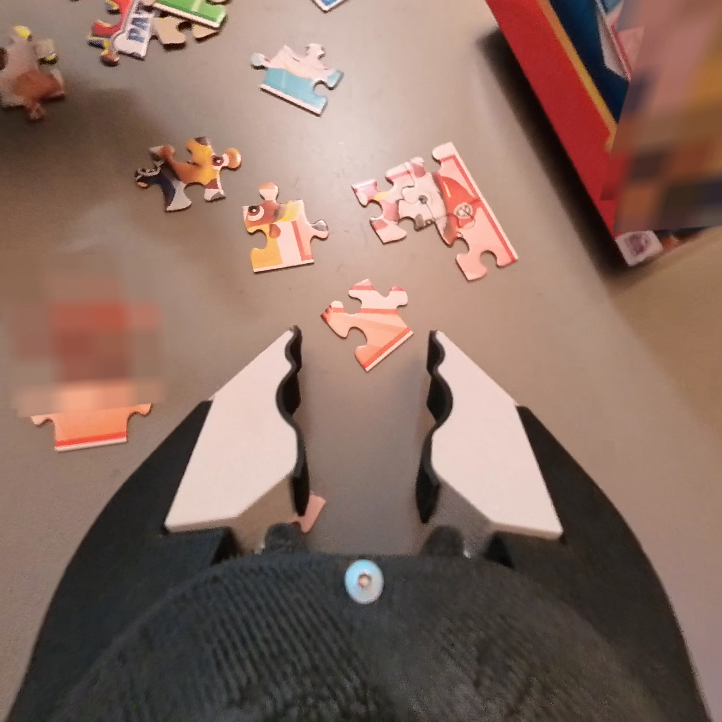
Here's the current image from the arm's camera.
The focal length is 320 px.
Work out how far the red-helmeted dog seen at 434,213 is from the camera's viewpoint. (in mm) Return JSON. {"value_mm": 182}
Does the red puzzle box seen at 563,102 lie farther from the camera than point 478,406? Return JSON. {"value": true}
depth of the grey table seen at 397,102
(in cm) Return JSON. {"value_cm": 19.1}
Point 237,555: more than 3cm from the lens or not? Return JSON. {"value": true}
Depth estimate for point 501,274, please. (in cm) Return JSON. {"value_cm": 17.8}
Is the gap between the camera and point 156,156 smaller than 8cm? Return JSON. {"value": false}
